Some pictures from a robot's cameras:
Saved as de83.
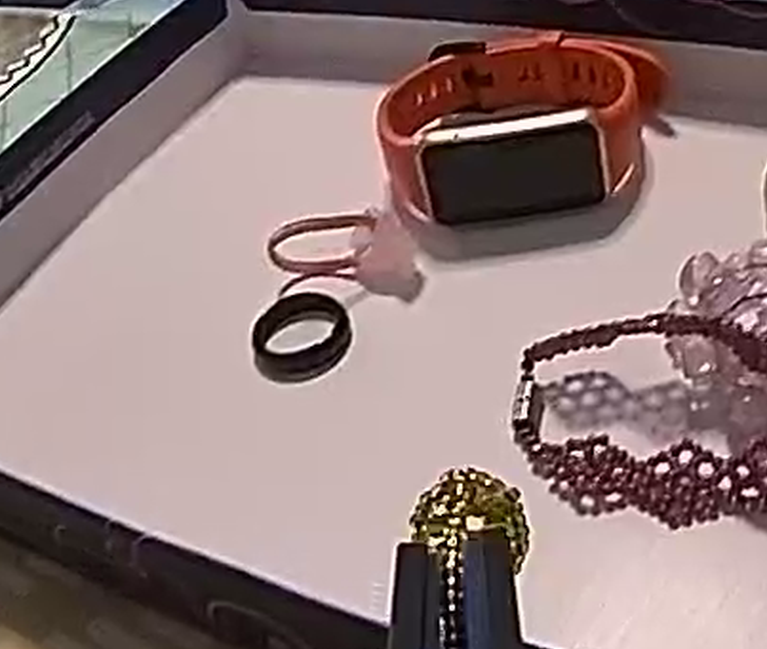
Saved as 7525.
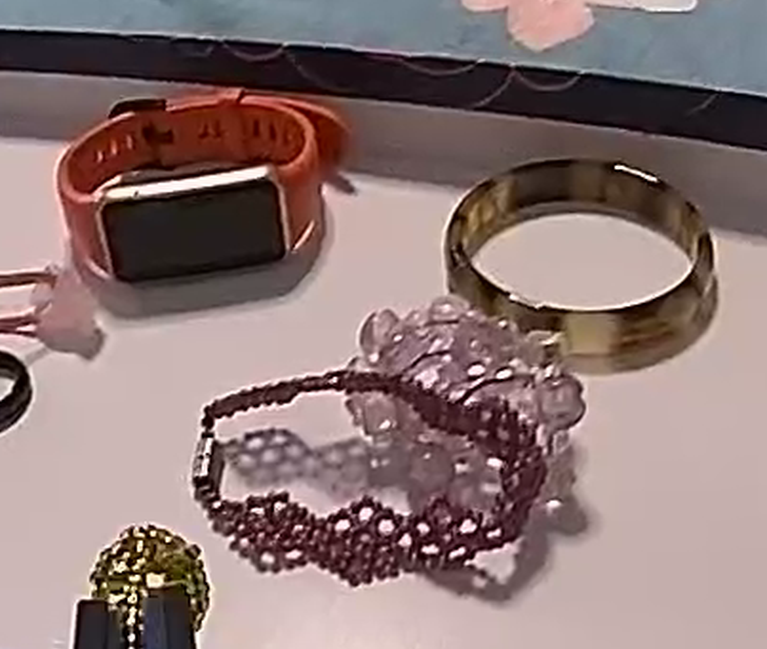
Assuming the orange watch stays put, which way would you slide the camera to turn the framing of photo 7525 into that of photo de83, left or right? Left.
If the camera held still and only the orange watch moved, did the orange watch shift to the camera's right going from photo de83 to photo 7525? No.
